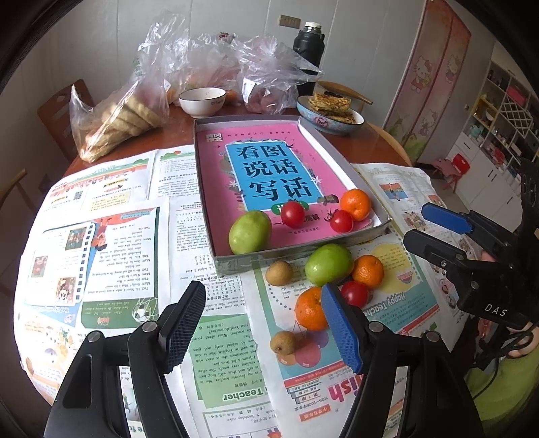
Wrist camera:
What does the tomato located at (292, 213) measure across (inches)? Roughly 1.1 inches.
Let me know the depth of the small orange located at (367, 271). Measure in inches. Roughly 7.9 inches.
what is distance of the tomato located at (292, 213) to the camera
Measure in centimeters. Roughly 22.9 centimeters.
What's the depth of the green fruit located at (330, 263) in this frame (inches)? Roughly 7.4 inches.
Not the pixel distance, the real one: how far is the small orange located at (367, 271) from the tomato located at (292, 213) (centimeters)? Roughly 10.4 centimeters.
